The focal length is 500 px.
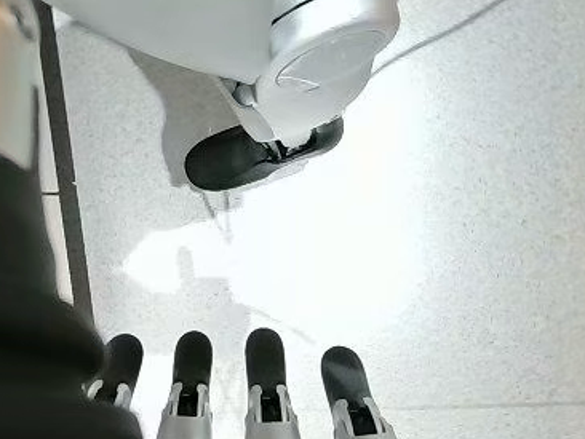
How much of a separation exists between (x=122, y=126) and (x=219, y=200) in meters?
0.14

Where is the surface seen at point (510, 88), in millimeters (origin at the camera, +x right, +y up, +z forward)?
(233, 141, 619)

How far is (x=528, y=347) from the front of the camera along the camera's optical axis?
0.62 m

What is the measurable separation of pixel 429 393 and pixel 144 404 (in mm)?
335

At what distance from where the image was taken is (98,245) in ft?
1.87

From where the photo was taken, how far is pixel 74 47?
0.57m

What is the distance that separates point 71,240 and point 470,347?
48.1 centimetres

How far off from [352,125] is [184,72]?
0.669 feet

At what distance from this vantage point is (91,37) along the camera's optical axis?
57.3 centimetres

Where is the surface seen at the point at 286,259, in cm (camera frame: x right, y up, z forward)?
(-0.7, -4.8, 59.3)

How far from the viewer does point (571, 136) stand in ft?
2.05

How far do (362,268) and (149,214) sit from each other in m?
0.26

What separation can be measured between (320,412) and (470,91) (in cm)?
40.3

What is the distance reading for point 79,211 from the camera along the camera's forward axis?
569 mm

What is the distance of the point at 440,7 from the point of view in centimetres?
61.4

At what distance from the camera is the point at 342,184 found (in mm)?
600

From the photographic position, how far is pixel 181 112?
0.59m

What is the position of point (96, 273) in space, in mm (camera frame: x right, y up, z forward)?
(-235, -65, 570)
